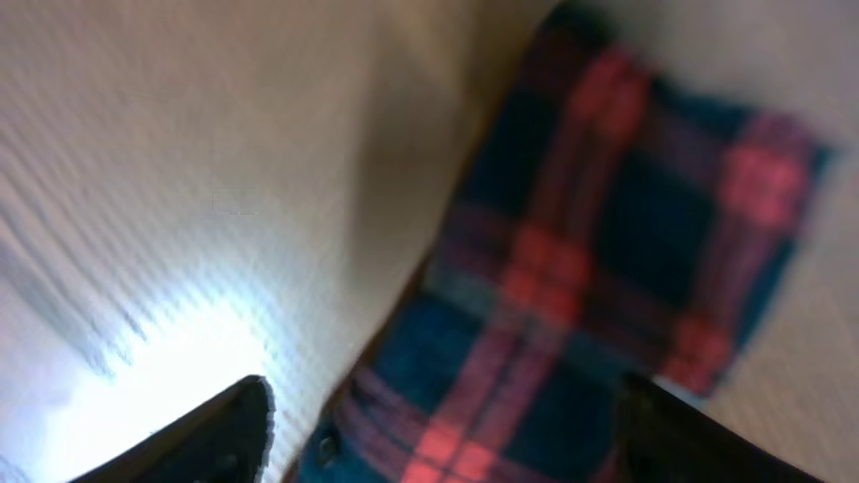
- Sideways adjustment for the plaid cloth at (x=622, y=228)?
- right by 8.1 cm
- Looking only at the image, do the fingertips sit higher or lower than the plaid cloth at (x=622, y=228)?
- lower
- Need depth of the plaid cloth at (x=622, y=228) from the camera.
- 18.4 cm
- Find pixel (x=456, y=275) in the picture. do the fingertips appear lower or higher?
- lower
